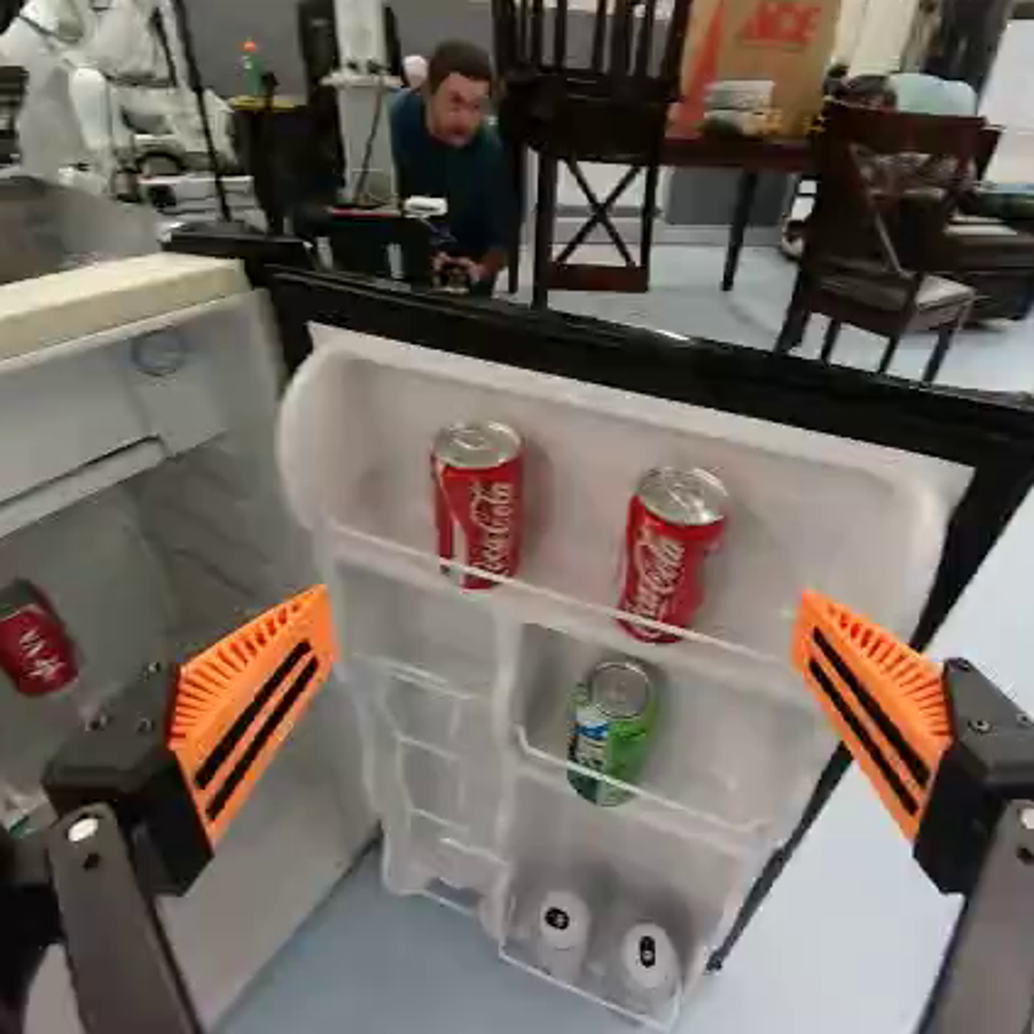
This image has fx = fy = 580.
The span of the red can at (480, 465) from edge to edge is 2 in.
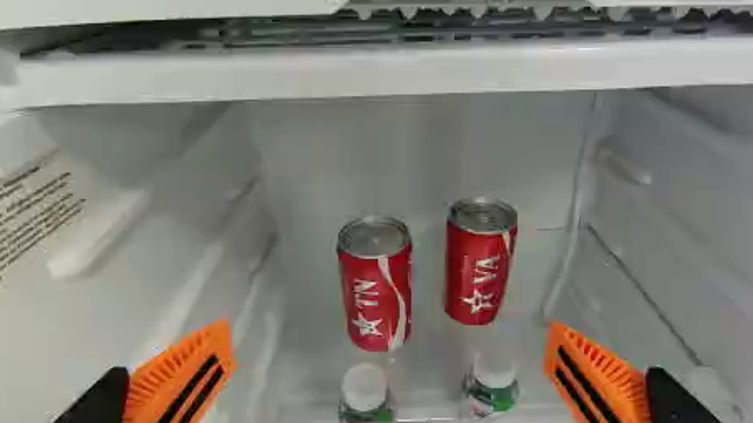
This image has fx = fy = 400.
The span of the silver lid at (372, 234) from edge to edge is 2 in.
